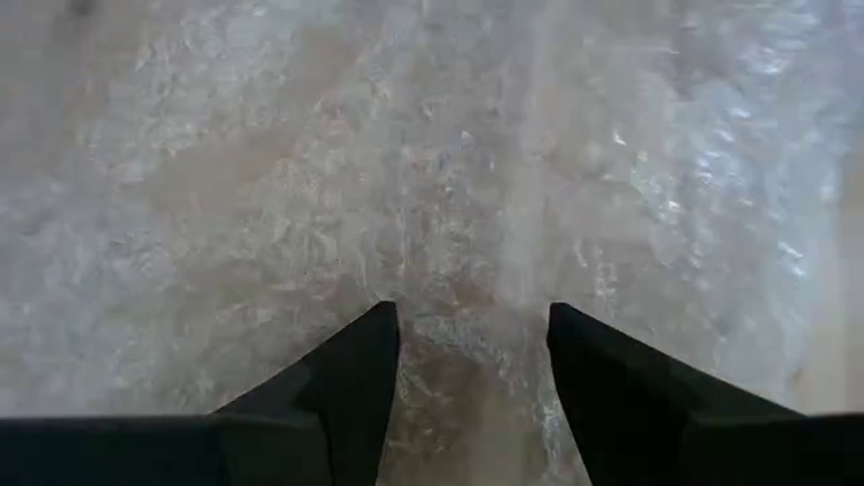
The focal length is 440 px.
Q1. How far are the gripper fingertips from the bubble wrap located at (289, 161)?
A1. approximately 6.0 cm

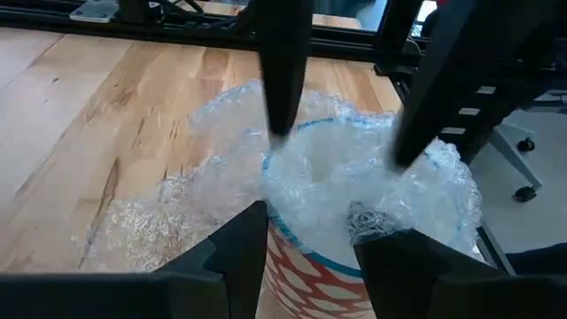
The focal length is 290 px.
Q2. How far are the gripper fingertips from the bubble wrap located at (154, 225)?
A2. approximately 12.6 cm

